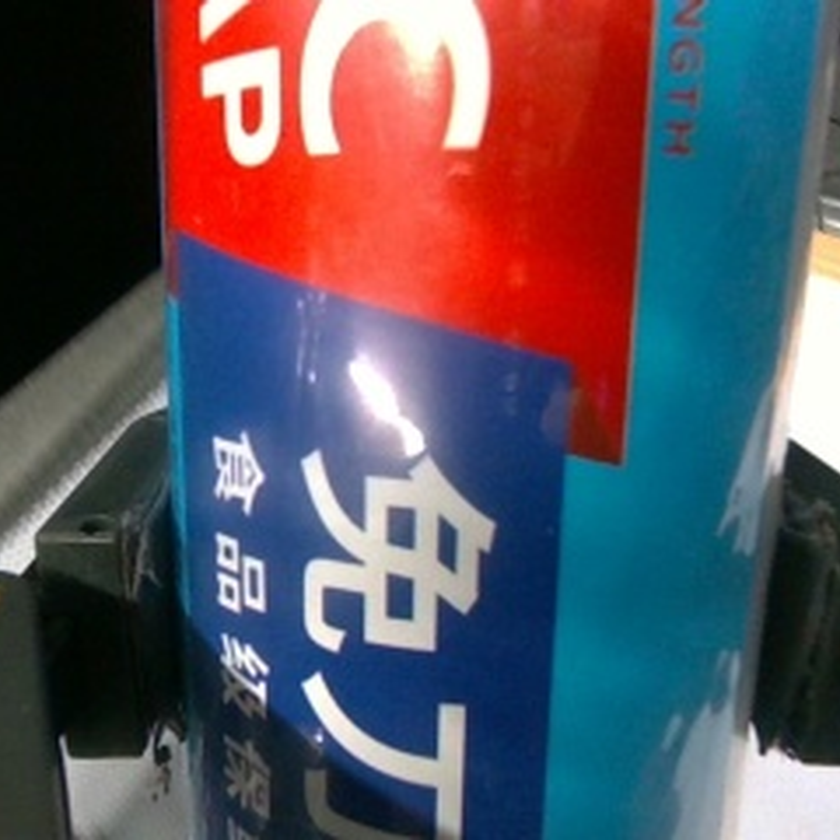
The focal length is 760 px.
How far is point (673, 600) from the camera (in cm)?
5.6
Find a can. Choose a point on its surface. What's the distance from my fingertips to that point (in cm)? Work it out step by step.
Where the fingertips would meet: at (426, 463), depth ~ 11.2 cm
Can: at (488, 183), depth ~ 4.8 cm
Ahead = object depth - fingertip depth = 4.8 - 11.2 = -6.4 cm
Right of the fingertips ~ -0.1 cm
Down from the fingertips ~ -2.1 cm
Distance = sqrt(ahead**2 + right**2 + down**2) = sqrt((-6.4)**2 + (-0.1)**2 + (-2.1)**2) = 6.7 cm
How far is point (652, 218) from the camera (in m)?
0.048
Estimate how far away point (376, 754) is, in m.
0.058
